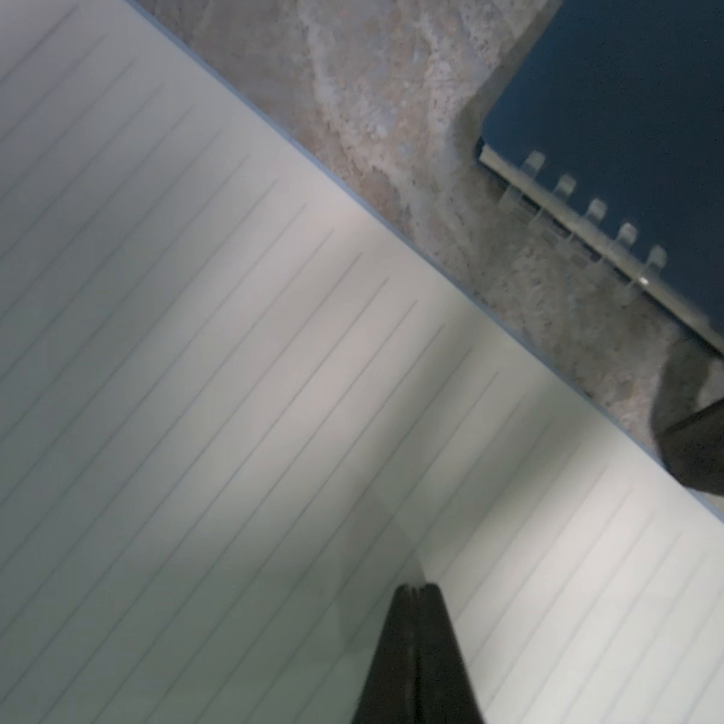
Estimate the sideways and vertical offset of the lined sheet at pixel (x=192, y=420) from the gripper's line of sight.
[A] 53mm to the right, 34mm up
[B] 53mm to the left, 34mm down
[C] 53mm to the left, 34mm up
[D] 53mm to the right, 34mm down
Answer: [C] 53mm to the left, 34mm up
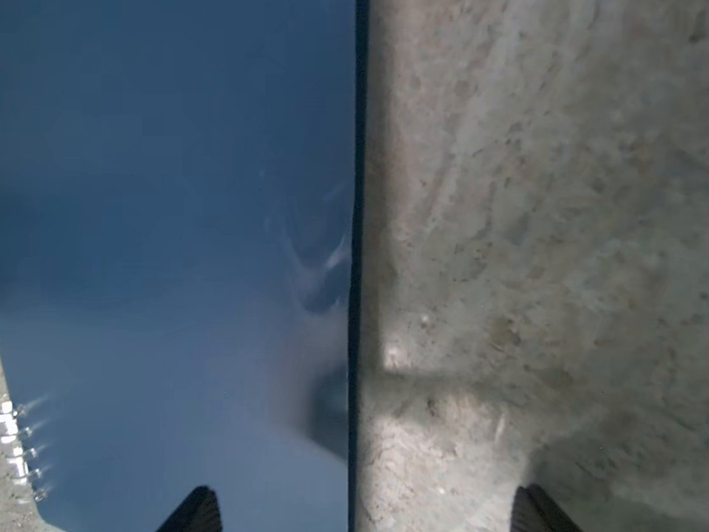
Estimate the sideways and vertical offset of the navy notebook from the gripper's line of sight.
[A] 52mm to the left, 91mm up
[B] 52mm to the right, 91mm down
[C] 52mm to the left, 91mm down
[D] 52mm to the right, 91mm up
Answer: [A] 52mm to the left, 91mm up
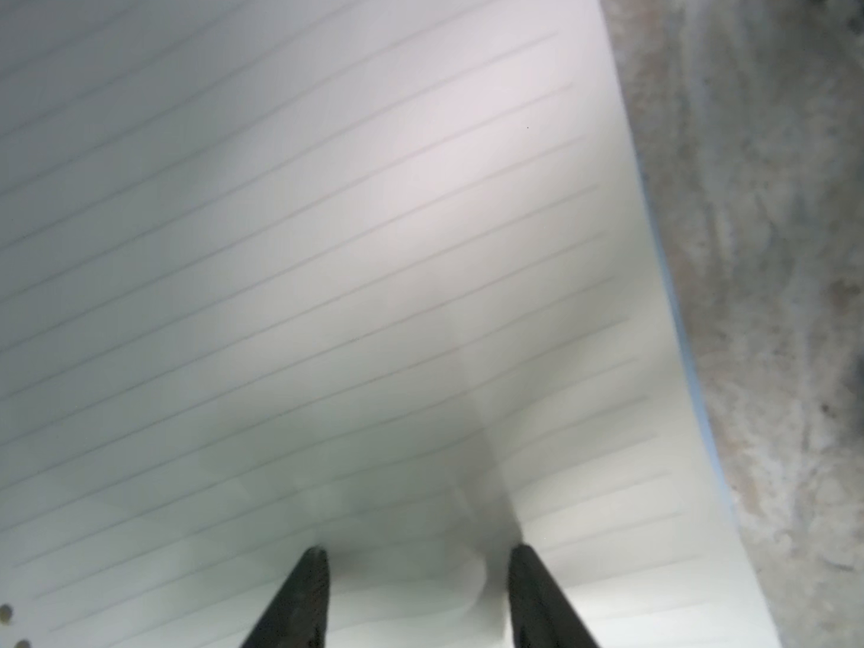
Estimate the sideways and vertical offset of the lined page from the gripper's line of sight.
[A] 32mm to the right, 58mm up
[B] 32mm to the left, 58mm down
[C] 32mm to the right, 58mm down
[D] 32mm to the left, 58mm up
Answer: [D] 32mm to the left, 58mm up
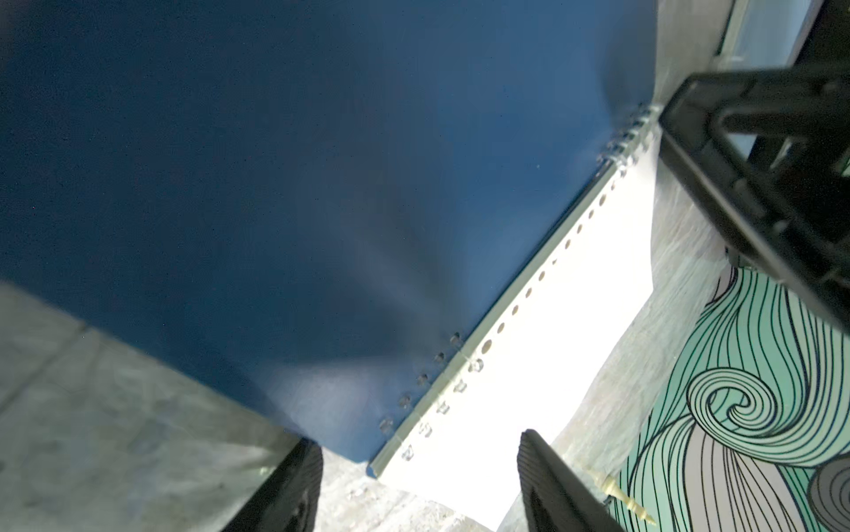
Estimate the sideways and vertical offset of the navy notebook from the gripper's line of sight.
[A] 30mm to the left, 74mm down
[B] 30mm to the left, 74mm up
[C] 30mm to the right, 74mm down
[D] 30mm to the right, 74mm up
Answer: [B] 30mm to the left, 74mm up
